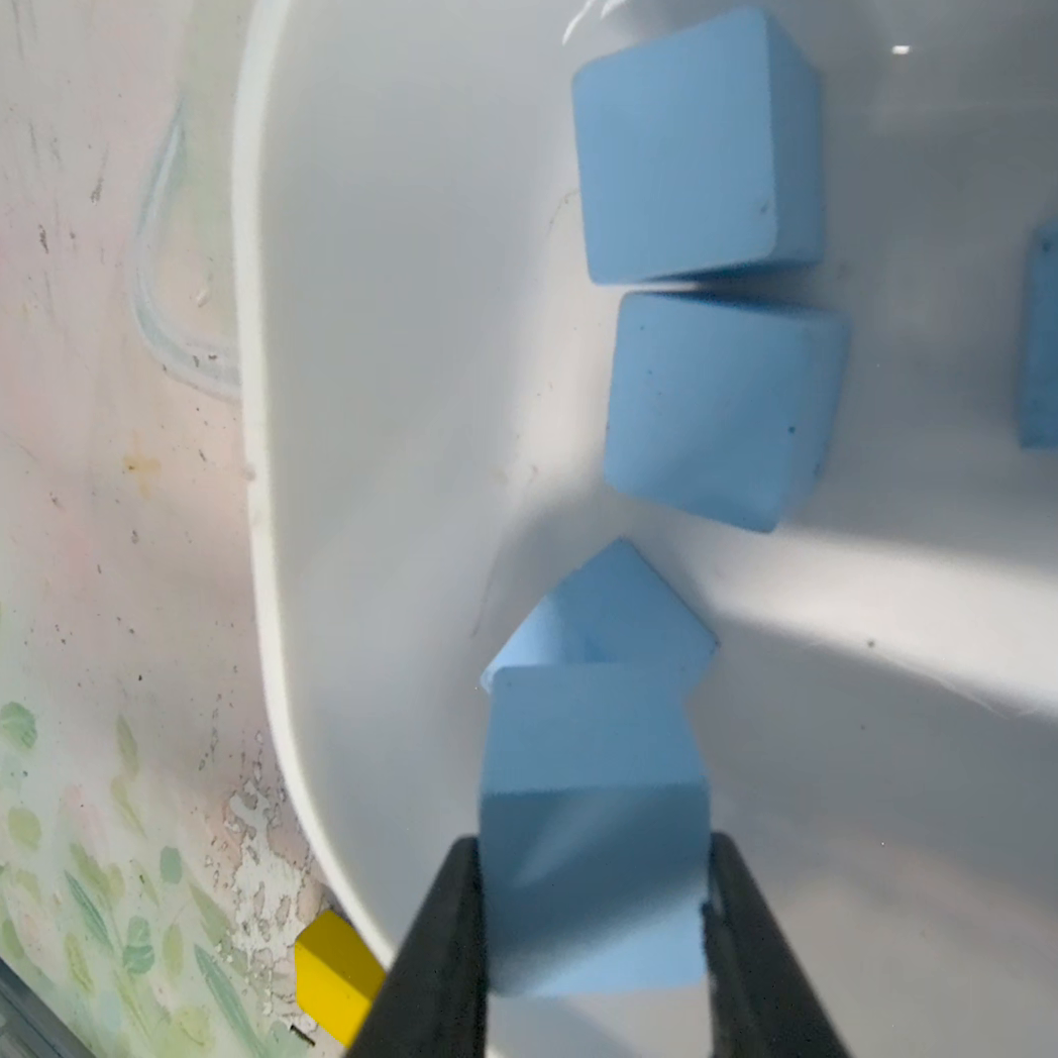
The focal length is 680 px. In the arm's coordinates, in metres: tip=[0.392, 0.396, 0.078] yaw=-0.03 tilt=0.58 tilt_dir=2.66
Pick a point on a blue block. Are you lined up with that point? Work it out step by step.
Blue block: pixel (591, 791)
Spot straight below the gripper: (583, 862)
Error right in the image ≈ 0.006 m
Error up in the image ≈ 0.018 m
Image right, in the arm's axes = (cos(yaw), sin(yaw)) = (cos(-0.03), sin(-0.03)) = (1.000, -0.030)
Image up, in the arm's axes = (-sin(yaw), cos(yaw)) = (0.030, 1.000)
Move = error right × image right + error up × image up = 0.006 × (1.000, -0.030) + 0.018 × (0.030, 1.000) = (0.007, 0.018) m
Goal = tip + move = (0.392, 0.396) + (0.007, 0.018) = (0.399, 0.414) m
Length of the move = √(0.007² + 0.018²) = 0.019 m
Lined up (within 0.02 m)? 0.019 < 0.02, so yes
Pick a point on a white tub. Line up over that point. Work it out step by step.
White tub: pixel (273, 373)
Spot straight below the gripper: (583, 862)
Error right in the image ≈ -0.046 m
Error up in the image ≈ 0.062 m
Image right, in the arm's axes = (cos(yaw), sin(yaw)) = (cos(-0.03), sin(-0.03)) = (1.000, -0.030)
Image up, in the arm's axes = (-sin(yaw), cos(yaw)) = (0.030, 1.000)
Move = error right × image right + error up × image up = -0.046 × (1.000, -0.030) + 0.062 × (0.030, 1.000) = (-0.044, 0.063) m
Goal = tip + move = (0.392, 0.396) + (-0.044, 0.063) = (0.348, 0.459) m
Length of the move = √((-0.044)² + 0.063²) = 0.077 m
Lined up to begin with (within 0.02 m)? 0.077 ≥ 0.02, so no
